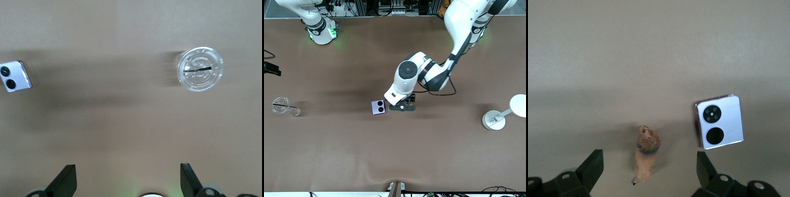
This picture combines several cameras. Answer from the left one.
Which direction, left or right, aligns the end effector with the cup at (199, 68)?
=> right
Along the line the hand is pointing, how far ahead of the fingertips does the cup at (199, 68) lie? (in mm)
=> 231
